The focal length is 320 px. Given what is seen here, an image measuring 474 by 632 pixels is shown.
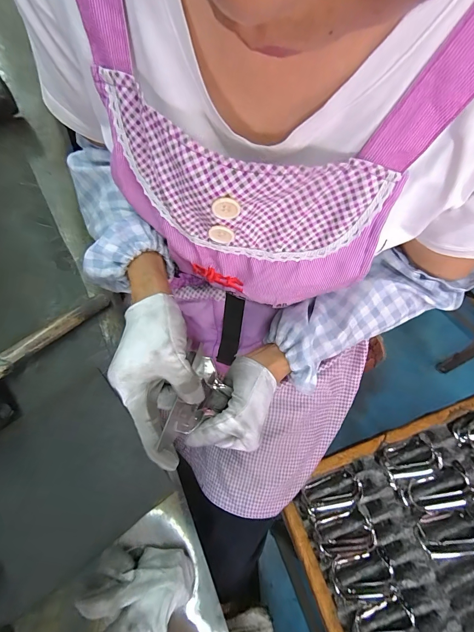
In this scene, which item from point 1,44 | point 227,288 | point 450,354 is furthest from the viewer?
point 450,354

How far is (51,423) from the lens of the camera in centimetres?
37.6

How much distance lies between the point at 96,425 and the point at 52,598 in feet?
0.544

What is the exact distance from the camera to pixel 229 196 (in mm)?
213

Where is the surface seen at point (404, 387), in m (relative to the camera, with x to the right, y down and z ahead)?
(0.659, 0.286, 1.252)

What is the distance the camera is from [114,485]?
0.353 m

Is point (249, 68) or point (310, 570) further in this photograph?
point (310, 570)

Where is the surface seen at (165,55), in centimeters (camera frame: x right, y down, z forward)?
(-4.3, -15.4, 19.7)

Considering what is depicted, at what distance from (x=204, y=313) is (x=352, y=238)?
0.216m

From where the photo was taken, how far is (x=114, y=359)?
255 millimetres

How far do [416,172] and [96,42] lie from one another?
21.5 cm

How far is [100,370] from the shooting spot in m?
0.416

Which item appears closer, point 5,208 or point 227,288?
point 227,288

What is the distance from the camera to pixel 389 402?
1.233 metres

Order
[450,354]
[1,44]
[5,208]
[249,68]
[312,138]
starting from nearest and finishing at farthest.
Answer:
[249,68]
[312,138]
[5,208]
[1,44]
[450,354]

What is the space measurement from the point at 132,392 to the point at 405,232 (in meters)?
0.245

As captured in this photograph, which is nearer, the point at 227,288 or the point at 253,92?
the point at 253,92

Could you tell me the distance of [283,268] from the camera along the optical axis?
27.5 cm

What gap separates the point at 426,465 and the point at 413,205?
58.4 cm

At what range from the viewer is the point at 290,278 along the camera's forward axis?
0.284 m

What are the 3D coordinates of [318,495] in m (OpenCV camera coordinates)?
(0.157, 0.346, 0.600)

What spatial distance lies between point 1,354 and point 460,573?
0.818 meters

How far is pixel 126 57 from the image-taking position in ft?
0.665
